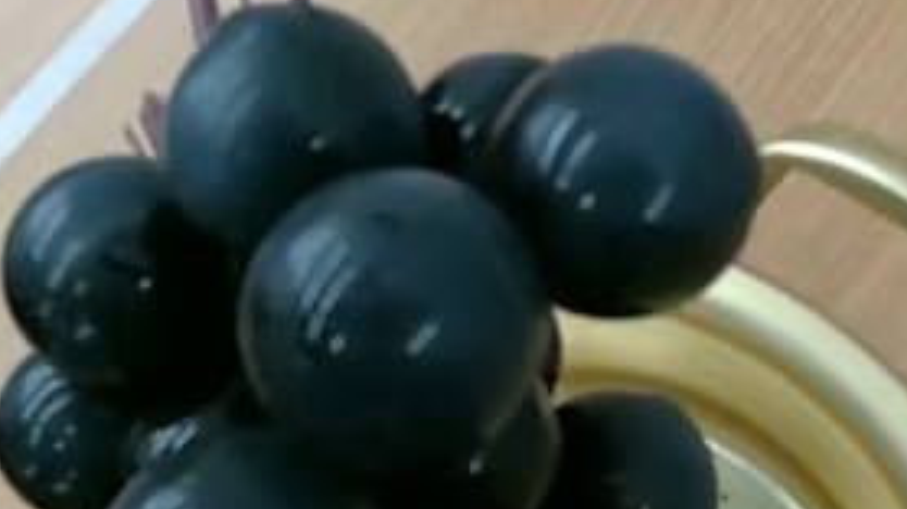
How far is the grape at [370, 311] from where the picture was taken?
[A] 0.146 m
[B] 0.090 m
B
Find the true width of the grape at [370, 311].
0.023 m
